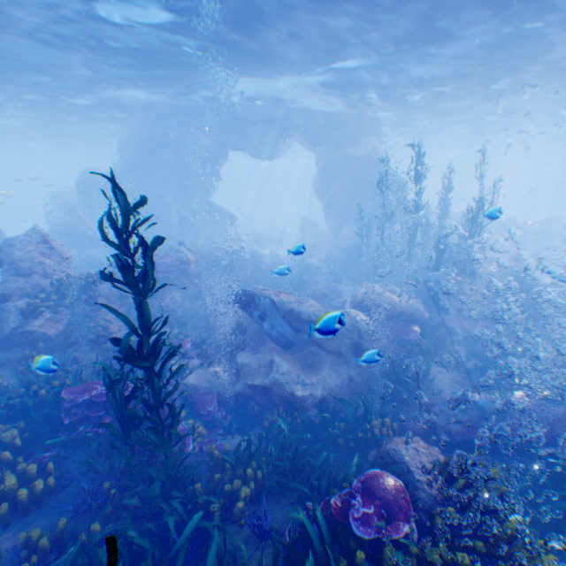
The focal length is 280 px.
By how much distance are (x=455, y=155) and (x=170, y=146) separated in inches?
2008

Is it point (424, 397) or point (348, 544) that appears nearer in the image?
point (348, 544)

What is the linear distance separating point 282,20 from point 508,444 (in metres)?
16.2

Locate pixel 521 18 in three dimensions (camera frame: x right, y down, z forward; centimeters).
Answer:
(969, -1077, 1151)

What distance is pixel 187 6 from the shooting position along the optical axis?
10.7 metres

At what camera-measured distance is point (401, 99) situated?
2128cm

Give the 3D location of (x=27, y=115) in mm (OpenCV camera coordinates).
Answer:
(-22370, -14694, 24812)

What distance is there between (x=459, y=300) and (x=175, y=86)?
20717 mm

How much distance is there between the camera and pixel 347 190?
25703 millimetres

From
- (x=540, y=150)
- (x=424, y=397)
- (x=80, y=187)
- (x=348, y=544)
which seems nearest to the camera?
(x=348, y=544)

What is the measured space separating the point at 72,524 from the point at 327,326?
6.23 m

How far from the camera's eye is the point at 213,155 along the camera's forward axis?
964 inches

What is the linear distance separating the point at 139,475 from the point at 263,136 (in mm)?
27394

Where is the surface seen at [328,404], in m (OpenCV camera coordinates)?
(1.43, 3.82, 8.89)

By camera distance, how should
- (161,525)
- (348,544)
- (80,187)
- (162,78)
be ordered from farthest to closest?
(80,187) → (162,78) → (161,525) → (348,544)

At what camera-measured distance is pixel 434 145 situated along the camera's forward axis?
41438 millimetres

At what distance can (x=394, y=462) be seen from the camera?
5.45m

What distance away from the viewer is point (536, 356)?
902 cm

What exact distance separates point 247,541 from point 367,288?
9927mm

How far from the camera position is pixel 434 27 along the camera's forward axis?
1214cm

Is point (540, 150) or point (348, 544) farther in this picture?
point (540, 150)

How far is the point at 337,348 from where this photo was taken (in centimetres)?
980

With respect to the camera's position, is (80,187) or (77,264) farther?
(80,187)
